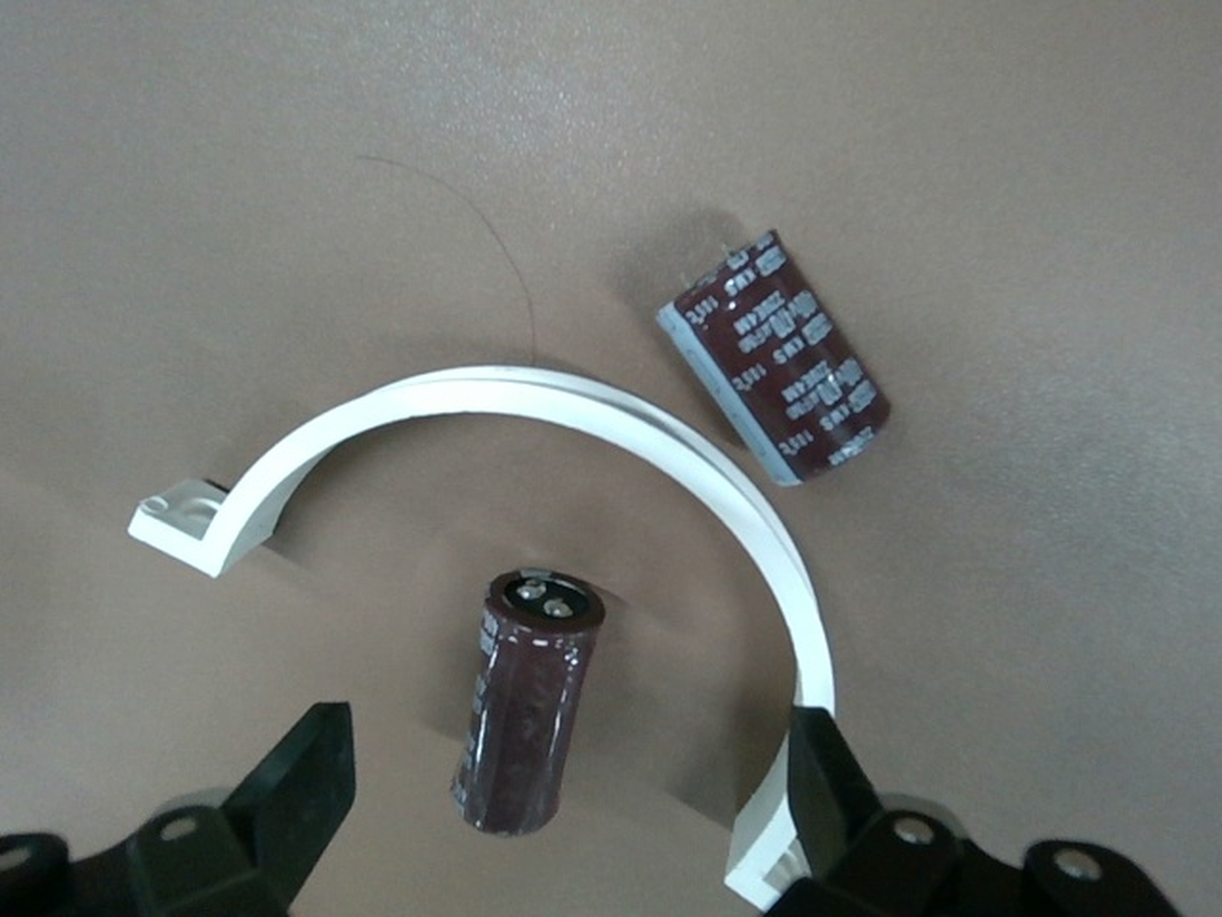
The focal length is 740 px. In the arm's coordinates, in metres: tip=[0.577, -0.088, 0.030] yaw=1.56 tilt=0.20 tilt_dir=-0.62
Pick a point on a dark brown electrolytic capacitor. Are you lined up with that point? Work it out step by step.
Dark brown electrolytic capacitor: pixel (527, 703)
Where the gripper would land: (582, 705)
Offset right in the image ≈ -0.012 m
Offset up in the image ≈ 0.003 m
Image right, in the arm's axes = (cos(yaw), sin(yaw)) = (cos(1.56), sin(1.56)) = (0.011, 1.000)
Image up, in the arm's axes = (-sin(yaw), cos(yaw)) = (-1.000, 0.011)
Move = offset right × image right + offset up × image up = -0.012 × (0.011, 1.000) + 0.003 × (-1.000, 0.011) = (-0.003, -0.012) m
New position = tip + move = (0.577, -0.088) + (-0.003, -0.012) = (0.574, -0.100) m
Length of the move = √((-0.003)² + (-0.012)²) = 0.012 m
Lined up (within 0.02 m)? 0.012 < 0.02, so yes
